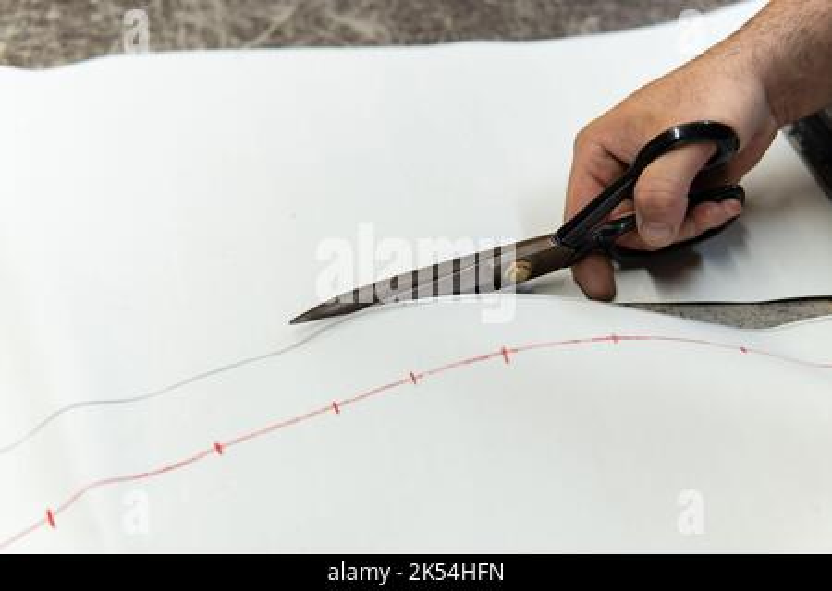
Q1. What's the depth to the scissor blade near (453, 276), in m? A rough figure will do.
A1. 0.68 metres

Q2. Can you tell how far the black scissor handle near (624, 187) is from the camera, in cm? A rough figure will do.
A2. 68 centimetres

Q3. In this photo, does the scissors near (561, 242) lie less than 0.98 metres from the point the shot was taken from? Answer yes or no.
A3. yes

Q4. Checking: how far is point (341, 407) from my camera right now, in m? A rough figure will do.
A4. 0.63 metres

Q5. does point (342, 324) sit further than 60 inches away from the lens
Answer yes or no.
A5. no

